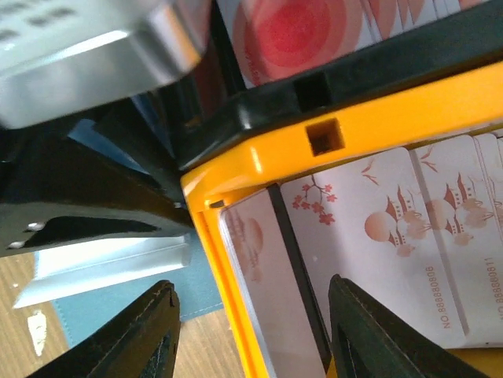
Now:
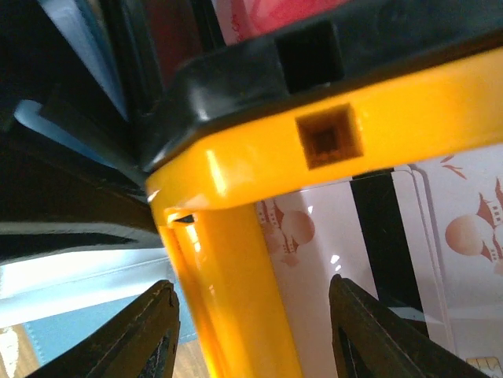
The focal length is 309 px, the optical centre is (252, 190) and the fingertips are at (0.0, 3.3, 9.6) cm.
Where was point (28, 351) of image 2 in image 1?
[56, 330]
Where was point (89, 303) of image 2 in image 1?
[116, 281]
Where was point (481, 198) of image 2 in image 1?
[447, 187]
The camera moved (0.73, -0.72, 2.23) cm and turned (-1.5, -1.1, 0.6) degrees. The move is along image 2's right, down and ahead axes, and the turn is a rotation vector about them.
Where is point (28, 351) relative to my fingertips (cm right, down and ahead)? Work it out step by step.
Same point in image 1: (56, 330)
Lens distortion: small
With the camera's turn undone = (56, 330) rotated by (1.5, 1.1, -0.6) degrees = (68, 321)
Parallax in x = 68 - 28 = 40 px
Pixels from centre = 68 - 252 = -184 px
Depth = (focal length * move right - pixels from centre * move ahead) / parallax = (309 * 0.73 - (-184) * 2.23) / 40 = (225.57 - (-410.32)) / 40 = 635.89 / 40 = 15.9 cm
Right of the camera ~ -11.7 cm
Down from the camera ~ 8.4 cm
From the fingertips = (right, down, depth) - fingertips = (-11.7, 8.4, 15.9) - (0.0, 3.3, 9.6) = (-11.7, 5.1, 6.3) cm
Between the fingers? no
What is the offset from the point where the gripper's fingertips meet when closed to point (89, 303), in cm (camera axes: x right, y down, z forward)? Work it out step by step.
Same point in image 1: (116, 281)
Lens distortion: small
With the camera's turn undone = (116, 281) rotated by (1.5, 1.1, -0.6) degrees = (125, 273)
Parallax in x = 125 - 89 = 36 px
Pixels from centre = 125 - 252 = -127 px
Depth = (focal length * move right - pixels from centre * move ahead) / parallax = (309 * 0.73 - (-127) * 2.23) / 36 = (225.57 - (-283.21)) / 36 = 508.78 / 36 = 14.1 cm
Right of the camera ~ -7.6 cm
Down from the camera ~ 5.2 cm
From the fingertips = (right, down, depth) - fingertips = (-7.6, 5.2, 14.1) - (0.0, 3.3, 9.6) = (-7.6, 1.9, 4.5) cm
Between the fingers? no
